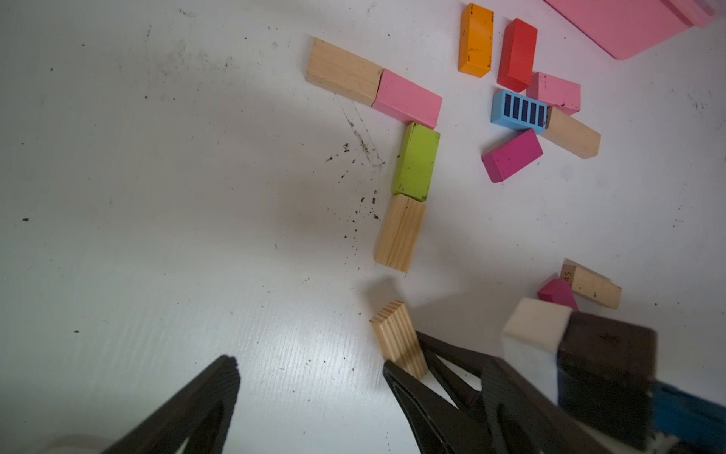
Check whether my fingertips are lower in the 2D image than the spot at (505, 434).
no
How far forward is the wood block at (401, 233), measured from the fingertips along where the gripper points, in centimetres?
12.8 cm
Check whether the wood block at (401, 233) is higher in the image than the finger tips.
yes
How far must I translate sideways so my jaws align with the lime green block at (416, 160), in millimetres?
48 mm right
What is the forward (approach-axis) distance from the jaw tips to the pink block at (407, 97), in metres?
0.182 m
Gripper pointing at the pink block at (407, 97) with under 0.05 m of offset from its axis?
no
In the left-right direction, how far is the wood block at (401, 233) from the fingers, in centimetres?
3.3 cm right
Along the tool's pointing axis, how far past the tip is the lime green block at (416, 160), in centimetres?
15.9 cm
